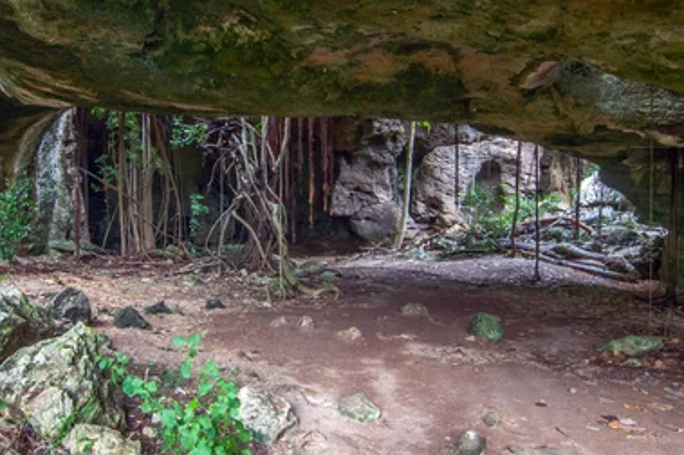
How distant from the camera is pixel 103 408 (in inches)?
80.4

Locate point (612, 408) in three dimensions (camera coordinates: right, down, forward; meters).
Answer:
(1.34, 0.91, 2.98)

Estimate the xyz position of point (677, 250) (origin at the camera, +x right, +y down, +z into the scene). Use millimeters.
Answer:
(3119, 202, 5618)

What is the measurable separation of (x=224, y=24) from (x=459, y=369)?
8.44 ft

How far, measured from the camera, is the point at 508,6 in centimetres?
262

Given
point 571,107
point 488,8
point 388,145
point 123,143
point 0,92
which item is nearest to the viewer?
point 488,8

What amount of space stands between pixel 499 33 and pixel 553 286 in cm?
384

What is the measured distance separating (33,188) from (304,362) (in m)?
5.42

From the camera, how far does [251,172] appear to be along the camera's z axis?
552 cm

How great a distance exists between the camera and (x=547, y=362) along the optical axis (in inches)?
143

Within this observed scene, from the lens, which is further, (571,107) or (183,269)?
(183,269)

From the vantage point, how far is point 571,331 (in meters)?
4.29

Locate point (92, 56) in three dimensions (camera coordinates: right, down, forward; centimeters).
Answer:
(-174, -119, 362)

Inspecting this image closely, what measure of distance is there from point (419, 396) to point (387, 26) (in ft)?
6.66

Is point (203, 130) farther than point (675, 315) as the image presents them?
Yes

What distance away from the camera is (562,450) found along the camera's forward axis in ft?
8.33

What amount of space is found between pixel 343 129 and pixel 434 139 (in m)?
2.34

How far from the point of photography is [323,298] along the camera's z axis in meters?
4.91

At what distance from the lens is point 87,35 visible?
3.34 metres

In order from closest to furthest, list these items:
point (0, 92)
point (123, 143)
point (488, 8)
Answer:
point (488, 8), point (0, 92), point (123, 143)

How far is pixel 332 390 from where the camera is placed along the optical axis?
114 inches

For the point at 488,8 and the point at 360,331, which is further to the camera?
the point at 360,331

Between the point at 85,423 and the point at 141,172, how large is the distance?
17.8 ft
